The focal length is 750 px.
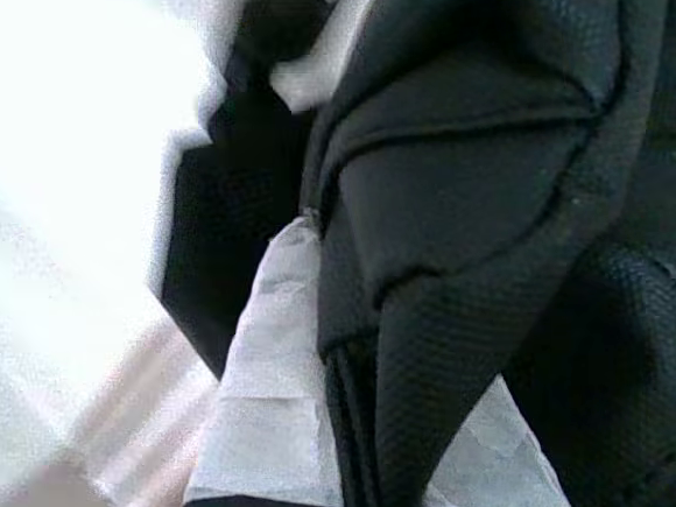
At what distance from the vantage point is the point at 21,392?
670 mm

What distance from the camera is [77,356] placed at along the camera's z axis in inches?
25.55

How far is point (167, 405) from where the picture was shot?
0.619 m

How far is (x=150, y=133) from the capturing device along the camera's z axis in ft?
1.760

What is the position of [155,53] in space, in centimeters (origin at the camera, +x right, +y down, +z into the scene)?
(-12.5, -13.5, 51.3)

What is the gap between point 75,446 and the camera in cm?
67.1

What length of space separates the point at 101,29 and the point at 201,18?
85 mm

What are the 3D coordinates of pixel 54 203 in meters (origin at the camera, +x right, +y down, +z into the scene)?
(-0.232, -0.040, 0.601)

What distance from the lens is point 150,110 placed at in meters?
0.531

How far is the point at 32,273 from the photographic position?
64.0 centimetres

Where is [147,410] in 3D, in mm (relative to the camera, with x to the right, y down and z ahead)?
(-165, 136, 632)

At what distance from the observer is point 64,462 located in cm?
65.7

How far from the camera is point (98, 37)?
0.530 metres
